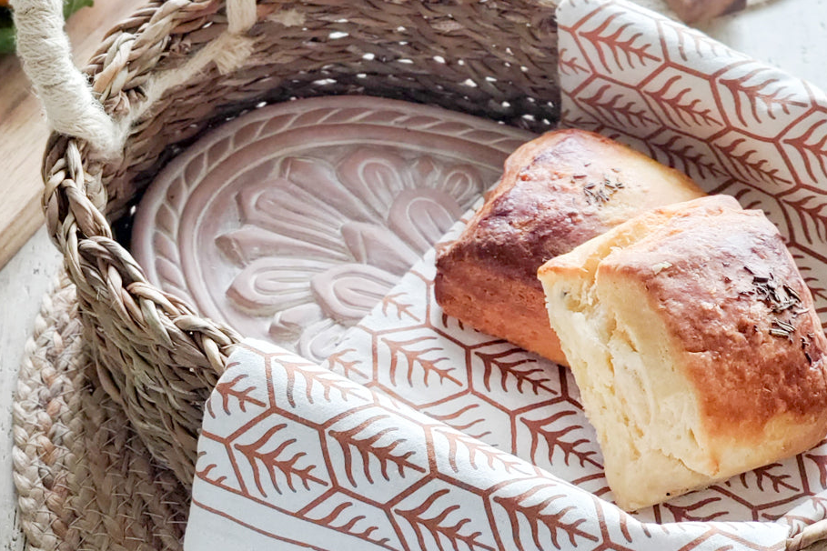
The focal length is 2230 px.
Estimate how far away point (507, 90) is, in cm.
85.3
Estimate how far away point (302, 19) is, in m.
0.831
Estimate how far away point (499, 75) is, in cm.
85.0
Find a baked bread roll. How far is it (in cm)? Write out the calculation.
Location: (693, 347)
Edges: (638, 216), (742, 470)
Apparent size = √((742 - 638)² + (470 - 216)²) = 274 px
Real size ≈ 8.9 cm
Depth = focal length × real size / apparent size = 2230 × 8.9 / 274 = 72.4 cm
